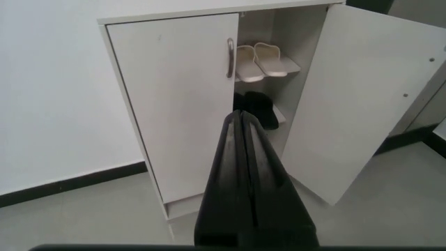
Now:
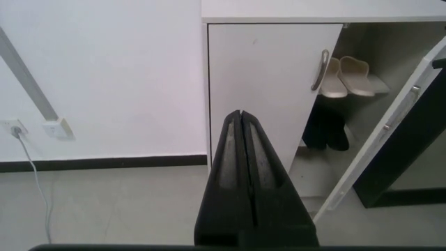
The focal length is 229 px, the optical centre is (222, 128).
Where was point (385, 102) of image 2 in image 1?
[299, 80]
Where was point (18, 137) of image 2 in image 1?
out of view
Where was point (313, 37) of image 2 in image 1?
[214, 28]
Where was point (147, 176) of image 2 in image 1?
[93, 194]
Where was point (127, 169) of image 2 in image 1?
[68, 191]
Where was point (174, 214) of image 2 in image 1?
[128, 226]
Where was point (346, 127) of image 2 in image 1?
[275, 106]
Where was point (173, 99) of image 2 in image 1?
[102, 108]
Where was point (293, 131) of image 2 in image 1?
[222, 119]
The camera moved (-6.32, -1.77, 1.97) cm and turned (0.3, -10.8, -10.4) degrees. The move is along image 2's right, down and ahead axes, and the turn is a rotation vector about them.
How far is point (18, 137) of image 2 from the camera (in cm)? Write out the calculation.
Same point in image 1: out of view, so can't triangulate
Depth ≈ 88.2 cm
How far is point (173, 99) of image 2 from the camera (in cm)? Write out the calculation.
Same point in image 1: (102, 108)
Lens distortion: small
With the camera's turn undone = (102, 108) rotated by (-0.3, 10.8, 10.4) degrees = (157, 95)
Disparity in x = 157 - 173 = -16 px
Pixels from centre = 157 - 222 = -65 px
Depth = (focal length · move right - pixels from centre · move ahead) / disparity = (229 · (-6.32) - (-65) · 1.97) / (-16) = (-1447.28 - (-128.05)) / (-16) = -1319.23 / (-16) = 82.5 cm
